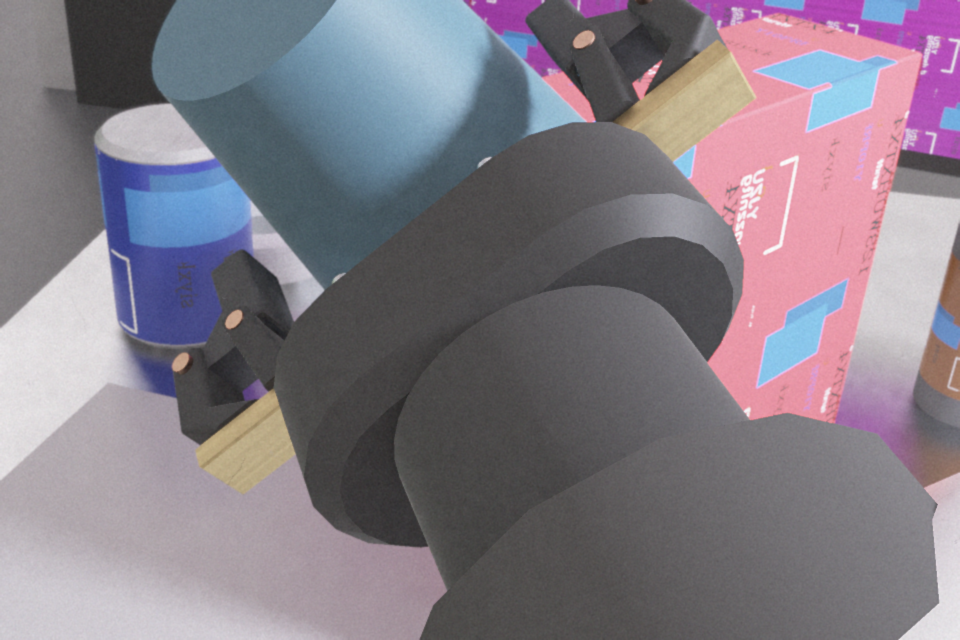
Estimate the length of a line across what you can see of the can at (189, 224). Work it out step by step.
Real span ≈ 7.2 cm
Edge pixels: (106, 235), (250, 216)
Apparent span = √((250 − 106)² + (235 − 216)²) = 145 px
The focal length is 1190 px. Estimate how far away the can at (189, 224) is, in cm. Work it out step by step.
Distance = focal length × real span ÷ apparent span = 1190 × 7.2 ÷ 145 = 59.1 cm
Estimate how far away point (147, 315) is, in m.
0.608
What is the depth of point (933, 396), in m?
0.595
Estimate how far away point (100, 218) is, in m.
2.785
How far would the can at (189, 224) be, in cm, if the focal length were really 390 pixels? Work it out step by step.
Distance = focal length × real span ÷ apparent span = 390 × 7.2 ÷ 145 = 19.4 cm
